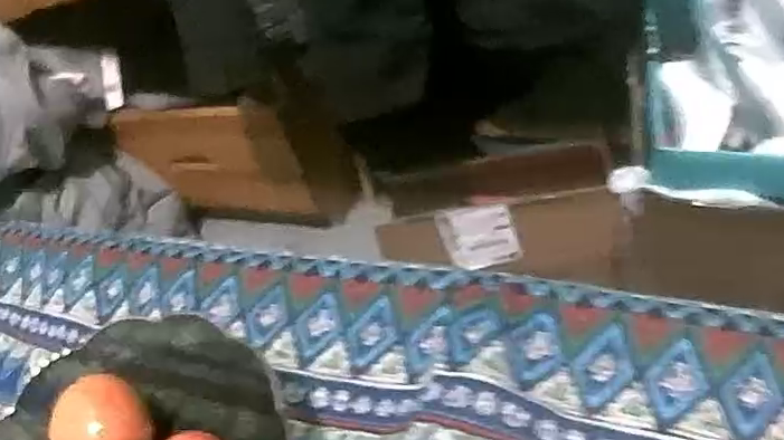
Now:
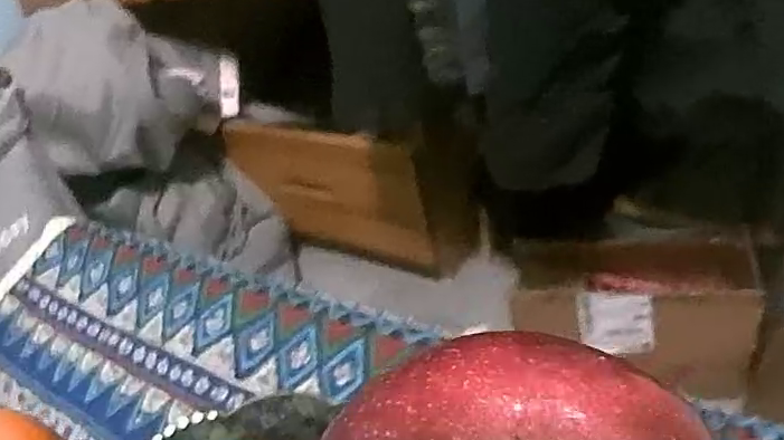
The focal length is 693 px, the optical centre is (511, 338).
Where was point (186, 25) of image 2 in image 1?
[67, 33]
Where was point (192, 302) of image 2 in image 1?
[62, 267]
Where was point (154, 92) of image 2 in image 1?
[38, 97]
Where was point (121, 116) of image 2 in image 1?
[11, 124]
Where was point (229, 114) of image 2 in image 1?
[115, 107]
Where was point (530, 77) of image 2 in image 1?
[339, 15]
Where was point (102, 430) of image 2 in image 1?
out of view
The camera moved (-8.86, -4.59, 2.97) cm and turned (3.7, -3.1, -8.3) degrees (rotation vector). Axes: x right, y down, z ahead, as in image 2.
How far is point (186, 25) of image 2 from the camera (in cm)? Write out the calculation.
Same point in image 1: (67, 33)
Lens distortion: too large to triangulate
Estimated depth ~ 85.9 cm
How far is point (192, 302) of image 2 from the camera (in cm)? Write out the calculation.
Same point in image 1: (62, 267)
Lens distortion: too large to triangulate
Estimated depth ~ 43.2 cm
